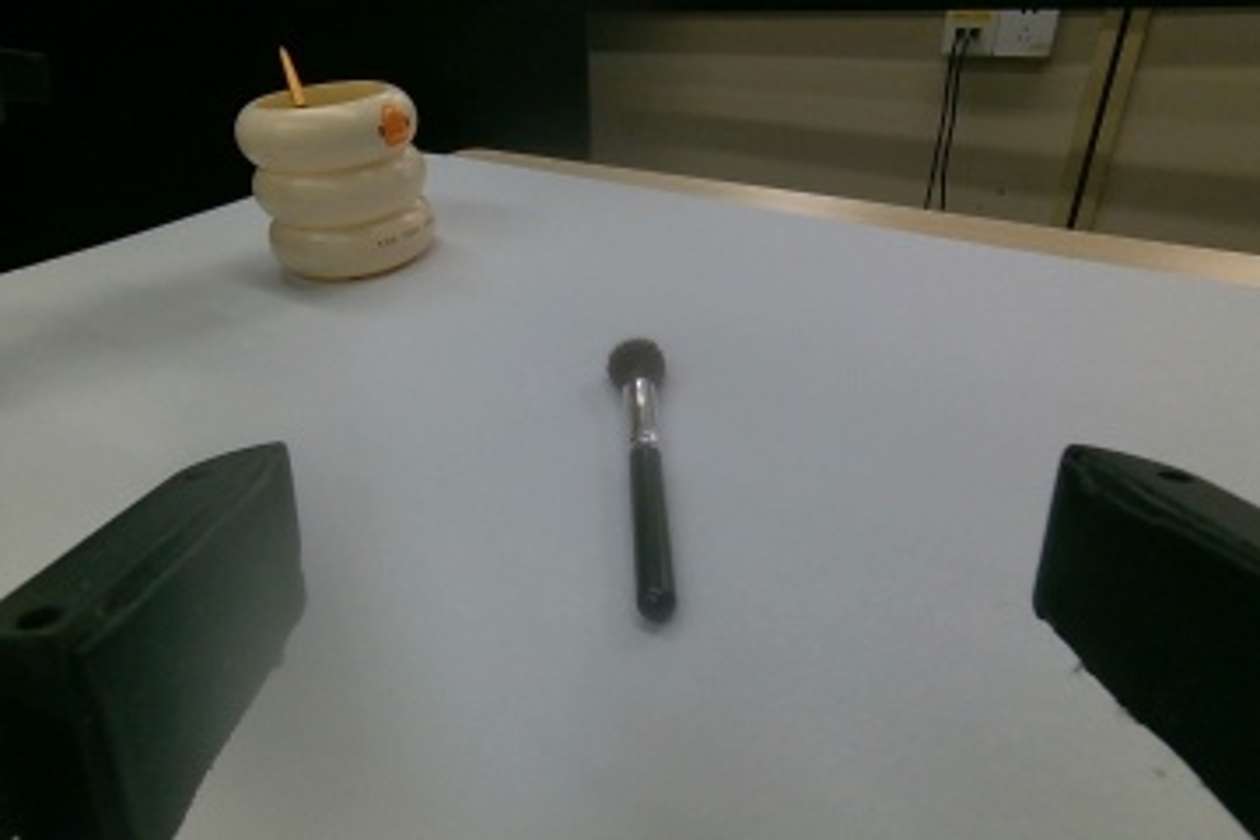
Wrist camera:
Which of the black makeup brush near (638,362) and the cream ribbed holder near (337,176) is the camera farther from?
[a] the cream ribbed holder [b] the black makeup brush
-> a
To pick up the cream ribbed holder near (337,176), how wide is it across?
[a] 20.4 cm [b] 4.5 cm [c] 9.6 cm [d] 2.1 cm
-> c
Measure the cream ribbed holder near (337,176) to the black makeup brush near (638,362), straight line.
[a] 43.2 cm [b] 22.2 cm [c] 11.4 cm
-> b
